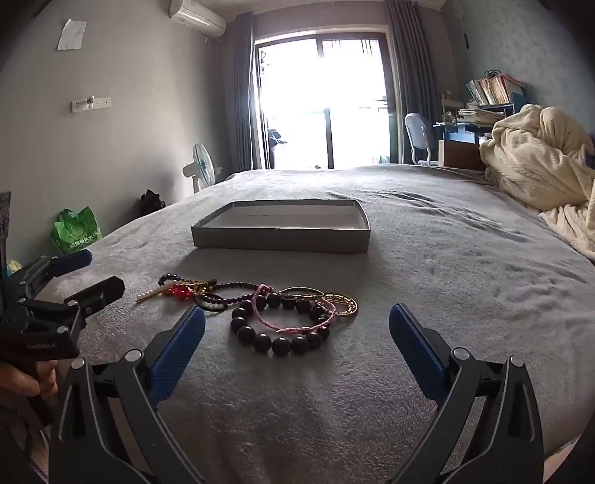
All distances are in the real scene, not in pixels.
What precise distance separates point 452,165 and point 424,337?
1360 mm

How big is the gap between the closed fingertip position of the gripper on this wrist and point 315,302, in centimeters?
10.2

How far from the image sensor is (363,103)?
234.8cm

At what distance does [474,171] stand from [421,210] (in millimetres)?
872

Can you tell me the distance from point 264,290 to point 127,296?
0.182 metres

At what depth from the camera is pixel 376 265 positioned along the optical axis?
11.67 inches

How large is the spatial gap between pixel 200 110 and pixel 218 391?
8.673ft

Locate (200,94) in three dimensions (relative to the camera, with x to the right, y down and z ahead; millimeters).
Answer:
(-1036, -1642, 1968)

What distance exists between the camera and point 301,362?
15.9cm

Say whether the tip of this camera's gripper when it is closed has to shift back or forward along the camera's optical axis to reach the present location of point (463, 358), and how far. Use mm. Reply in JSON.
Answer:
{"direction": "back", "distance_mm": 70}

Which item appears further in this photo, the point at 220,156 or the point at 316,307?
the point at 220,156

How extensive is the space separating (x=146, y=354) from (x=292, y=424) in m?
0.099

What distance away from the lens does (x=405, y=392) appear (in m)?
0.121

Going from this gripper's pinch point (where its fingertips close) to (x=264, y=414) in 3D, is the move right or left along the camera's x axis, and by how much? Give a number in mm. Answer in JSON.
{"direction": "left", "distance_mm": 20}

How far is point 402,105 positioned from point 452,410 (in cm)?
271.0

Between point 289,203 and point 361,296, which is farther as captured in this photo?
point 289,203

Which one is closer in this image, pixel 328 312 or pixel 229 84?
pixel 328 312

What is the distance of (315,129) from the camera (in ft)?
9.155

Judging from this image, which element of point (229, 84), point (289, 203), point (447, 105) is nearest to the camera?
point (289, 203)

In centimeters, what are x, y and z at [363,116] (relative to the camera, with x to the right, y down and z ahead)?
(85.3, -158.4, 243.0)

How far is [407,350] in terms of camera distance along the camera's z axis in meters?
0.086

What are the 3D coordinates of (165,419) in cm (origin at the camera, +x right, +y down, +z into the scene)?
(-8.6, 11.6, 10.1)

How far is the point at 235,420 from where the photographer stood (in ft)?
0.356

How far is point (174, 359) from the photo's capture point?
7.6 cm

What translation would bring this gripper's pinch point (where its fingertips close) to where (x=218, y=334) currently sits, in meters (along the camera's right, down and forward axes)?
(-0.066, 0.040, 0.047)

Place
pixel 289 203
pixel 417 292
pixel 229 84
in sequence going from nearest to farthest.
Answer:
pixel 417 292
pixel 289 203
pixel 229 84

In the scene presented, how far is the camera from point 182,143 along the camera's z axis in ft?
6.144
